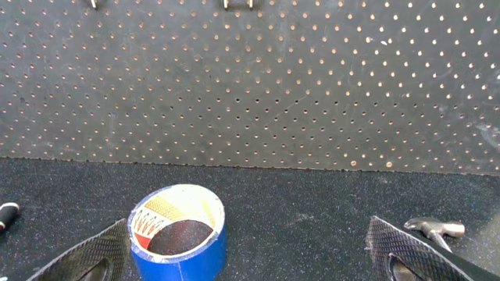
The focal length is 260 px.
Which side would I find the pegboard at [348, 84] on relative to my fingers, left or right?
Right.

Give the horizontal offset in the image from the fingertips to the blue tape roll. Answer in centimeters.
4.7 centimeters to the left.

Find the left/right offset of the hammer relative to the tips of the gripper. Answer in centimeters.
19.5 centimeters to the right.

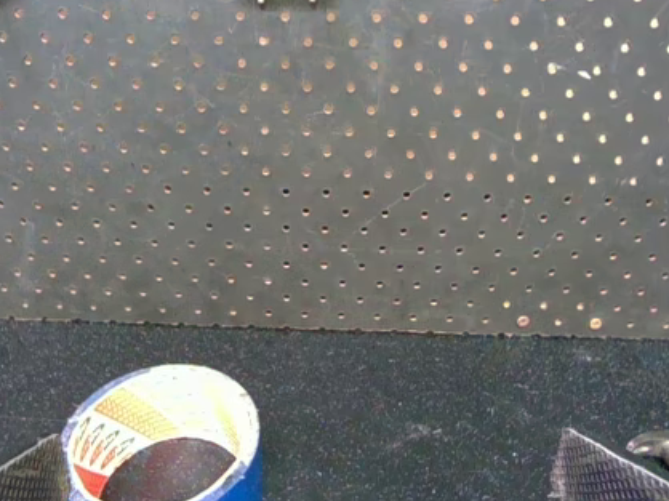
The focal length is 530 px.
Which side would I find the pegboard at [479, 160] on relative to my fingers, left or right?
Right.

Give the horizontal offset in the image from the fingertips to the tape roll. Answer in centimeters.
8.5 centimeters to the left.

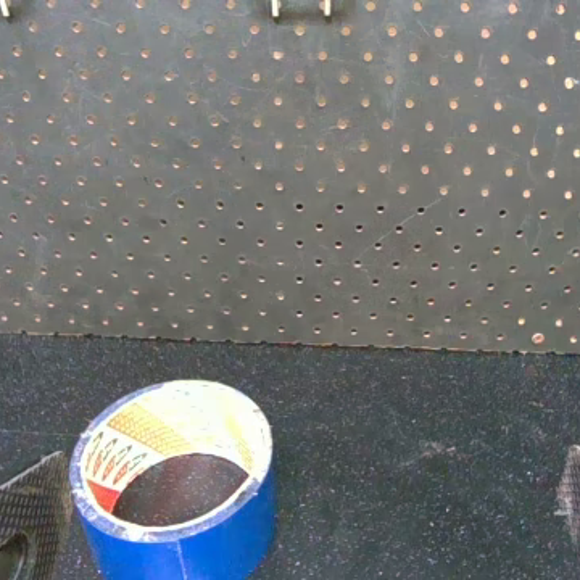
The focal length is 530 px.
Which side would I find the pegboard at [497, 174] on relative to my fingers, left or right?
Right.

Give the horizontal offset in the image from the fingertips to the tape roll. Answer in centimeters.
8.2 centimeters to the left.

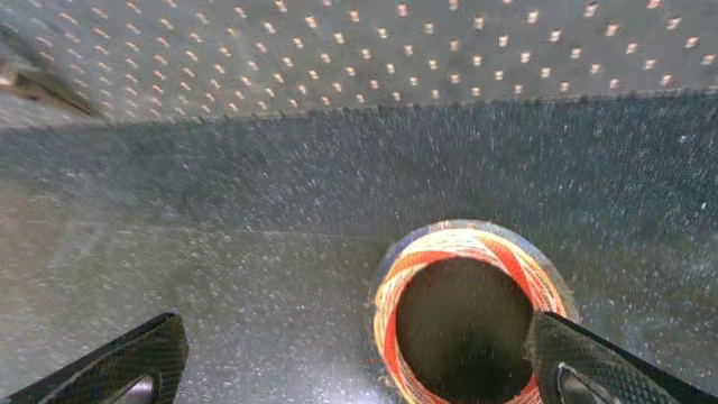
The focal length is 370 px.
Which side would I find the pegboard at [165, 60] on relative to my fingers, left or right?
Left.

